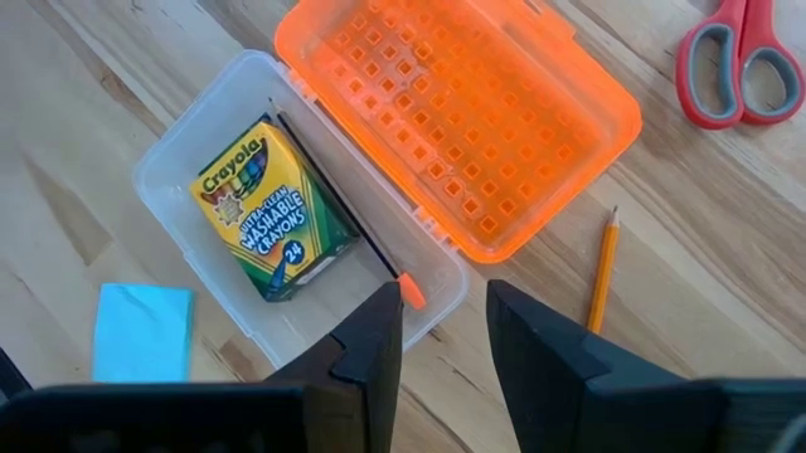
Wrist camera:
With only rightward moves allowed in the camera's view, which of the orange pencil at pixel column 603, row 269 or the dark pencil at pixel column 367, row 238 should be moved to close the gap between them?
the dark pencil

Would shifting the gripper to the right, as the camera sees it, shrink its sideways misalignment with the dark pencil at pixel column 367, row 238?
no

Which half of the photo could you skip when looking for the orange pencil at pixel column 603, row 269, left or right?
left

